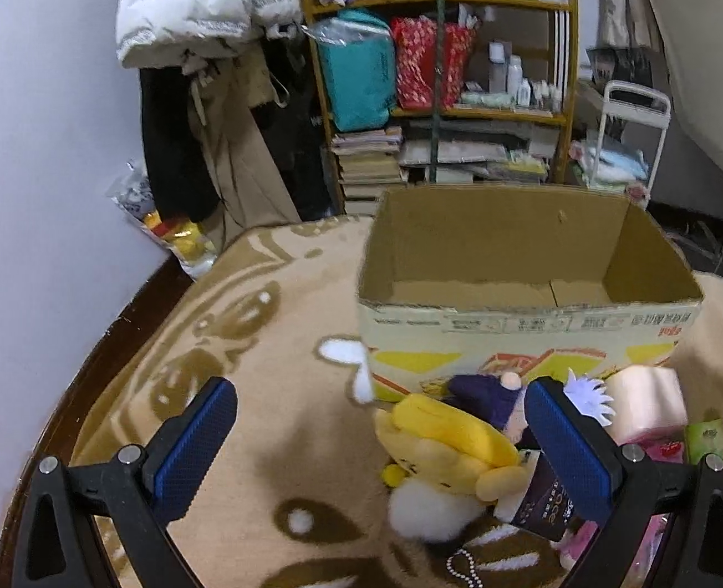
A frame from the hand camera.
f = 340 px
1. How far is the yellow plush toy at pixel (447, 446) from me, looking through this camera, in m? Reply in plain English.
The distance between the lens and the yellow plush toy at pixel (447, 446) is 0.16 meters.
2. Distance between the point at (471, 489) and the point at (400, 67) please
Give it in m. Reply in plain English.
The direct distance between the point at (471, 489) and the point at (400, 67) works out to 0.90 meters.
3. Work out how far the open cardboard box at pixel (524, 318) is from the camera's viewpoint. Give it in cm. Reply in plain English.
The distance from the camera to the open cardboard box at pixel (524, 318) is 17 centimeters.
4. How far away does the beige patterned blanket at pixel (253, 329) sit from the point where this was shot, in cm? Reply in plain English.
The distance from the camera to the beige patterned blanket at pixel (253, 329) is 34 centimeters.
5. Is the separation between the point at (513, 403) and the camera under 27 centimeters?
Yep
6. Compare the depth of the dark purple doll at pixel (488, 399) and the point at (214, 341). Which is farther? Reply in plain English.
Looking at the dark purple doll at pixel (488, 399) and the point at (214, 341), the one further back is the point at (214, 341).
